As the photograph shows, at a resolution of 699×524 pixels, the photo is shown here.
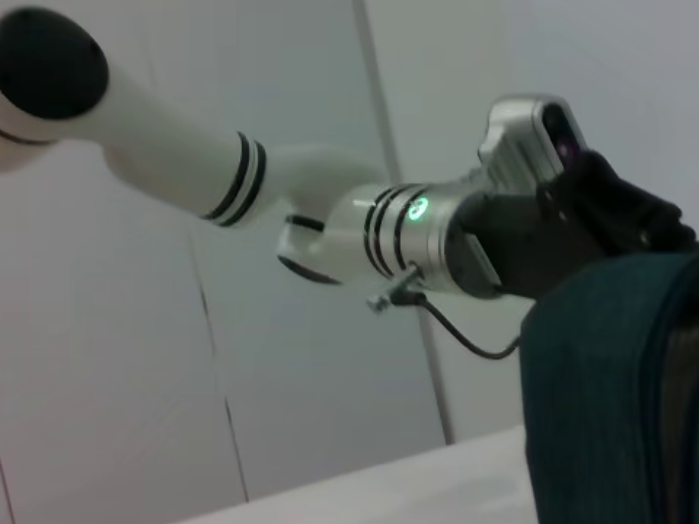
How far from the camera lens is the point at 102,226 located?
1.403m

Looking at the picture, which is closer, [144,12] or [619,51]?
[619,51]

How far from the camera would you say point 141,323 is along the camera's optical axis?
1.409 meters

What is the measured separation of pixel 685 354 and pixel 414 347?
4.154 feet

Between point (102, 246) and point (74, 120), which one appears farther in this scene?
point (102, 246)

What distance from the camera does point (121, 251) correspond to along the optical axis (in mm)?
1407

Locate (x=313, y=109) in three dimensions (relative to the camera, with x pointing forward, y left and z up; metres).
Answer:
(1.470, 0.059, 0.254)

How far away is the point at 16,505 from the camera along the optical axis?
1.365 m

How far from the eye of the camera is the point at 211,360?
1426 millimetres

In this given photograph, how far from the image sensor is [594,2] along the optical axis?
899mm

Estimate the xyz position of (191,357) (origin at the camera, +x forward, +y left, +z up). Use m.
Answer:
(1.421, 0.252, -0.152)

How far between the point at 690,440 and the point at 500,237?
189 millimetres

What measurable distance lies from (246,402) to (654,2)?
35.31 inches

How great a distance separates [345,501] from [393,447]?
77.8 centimetres

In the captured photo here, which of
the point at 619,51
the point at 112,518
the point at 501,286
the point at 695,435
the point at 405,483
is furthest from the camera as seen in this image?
the point at 112,518

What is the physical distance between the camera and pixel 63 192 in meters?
1.393

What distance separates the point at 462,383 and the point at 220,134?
96.8 cm

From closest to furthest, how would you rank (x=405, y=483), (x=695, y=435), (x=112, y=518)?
(x=695, y=435) < (x=405, y=483) < (x=112, y=518)

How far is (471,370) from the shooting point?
1.373 meters

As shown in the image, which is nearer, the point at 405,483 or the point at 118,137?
the point at 118,137

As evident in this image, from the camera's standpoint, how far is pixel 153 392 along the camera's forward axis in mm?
1409

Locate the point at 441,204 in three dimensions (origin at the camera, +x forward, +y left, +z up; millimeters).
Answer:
(432, -46, 28)
